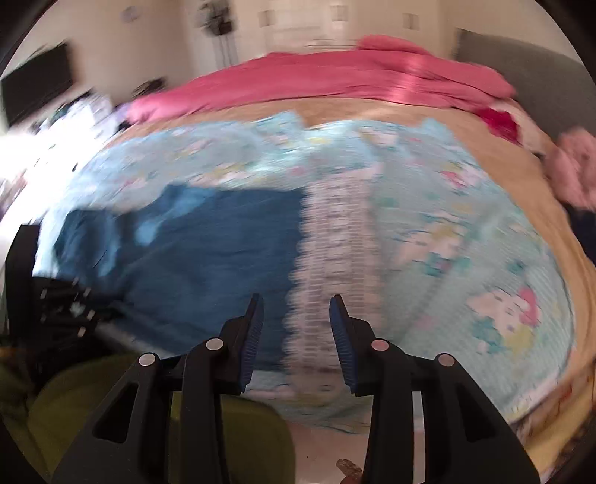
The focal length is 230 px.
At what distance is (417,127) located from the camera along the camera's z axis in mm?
449

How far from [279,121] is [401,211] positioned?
14.98 inches

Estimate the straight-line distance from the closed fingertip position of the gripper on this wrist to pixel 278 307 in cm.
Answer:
6.0

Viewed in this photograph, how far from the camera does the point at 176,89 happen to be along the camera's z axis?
0.741 m

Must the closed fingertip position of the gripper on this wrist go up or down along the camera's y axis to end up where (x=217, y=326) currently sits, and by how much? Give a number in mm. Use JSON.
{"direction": "down", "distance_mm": 33}

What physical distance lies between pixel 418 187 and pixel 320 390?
0.284 metres

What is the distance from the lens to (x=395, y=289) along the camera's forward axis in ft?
0.606

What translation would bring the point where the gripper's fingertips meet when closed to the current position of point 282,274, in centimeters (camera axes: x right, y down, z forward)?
(-1.3, -1.0, 7.6)

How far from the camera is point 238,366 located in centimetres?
6.8

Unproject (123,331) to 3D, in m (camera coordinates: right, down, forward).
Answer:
(-0.196, 0.098, 0.192)

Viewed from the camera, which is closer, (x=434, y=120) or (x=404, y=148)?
(x=404, y=148)

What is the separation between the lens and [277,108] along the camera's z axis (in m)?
0.601

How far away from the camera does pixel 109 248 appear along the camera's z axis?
254mm

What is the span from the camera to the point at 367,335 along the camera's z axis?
83 millimetres

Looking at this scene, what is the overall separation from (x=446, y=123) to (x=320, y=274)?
67.9 cm

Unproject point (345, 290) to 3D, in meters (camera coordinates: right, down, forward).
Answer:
(0.043, 0.039, 0.192)

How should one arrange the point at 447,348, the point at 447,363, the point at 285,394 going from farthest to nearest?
the point at 285,394 > the point at 447,348 > the point at 447,363

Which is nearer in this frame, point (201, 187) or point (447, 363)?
point (447, 363)

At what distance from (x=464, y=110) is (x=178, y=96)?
1.203 meters

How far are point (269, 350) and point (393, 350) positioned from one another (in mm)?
125

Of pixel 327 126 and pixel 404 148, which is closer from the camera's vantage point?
pixel 404 148

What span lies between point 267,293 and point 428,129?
52.5 cm

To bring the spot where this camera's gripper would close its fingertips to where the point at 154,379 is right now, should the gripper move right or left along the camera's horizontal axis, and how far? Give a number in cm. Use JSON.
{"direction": "left", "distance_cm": 4.7}

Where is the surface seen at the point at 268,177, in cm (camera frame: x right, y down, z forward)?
(-4.2, -10.4, 33.8)

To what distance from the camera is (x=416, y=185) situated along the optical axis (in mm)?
287

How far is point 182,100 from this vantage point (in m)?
0.710

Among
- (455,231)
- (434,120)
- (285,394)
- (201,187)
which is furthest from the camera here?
(434,120)
